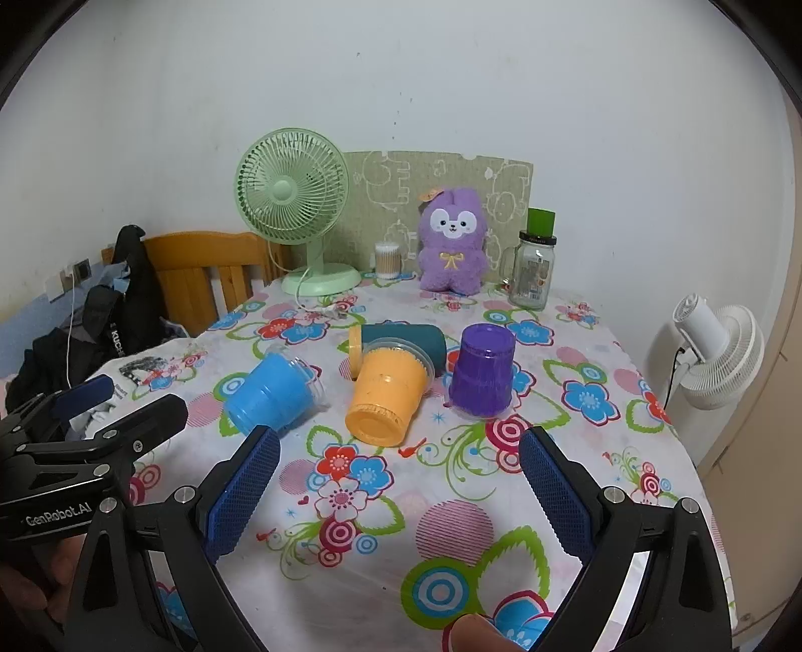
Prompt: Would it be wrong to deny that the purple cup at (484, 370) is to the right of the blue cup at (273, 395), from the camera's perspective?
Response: yes

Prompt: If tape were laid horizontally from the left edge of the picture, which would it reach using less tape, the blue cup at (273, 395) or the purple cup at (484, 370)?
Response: the blue cup

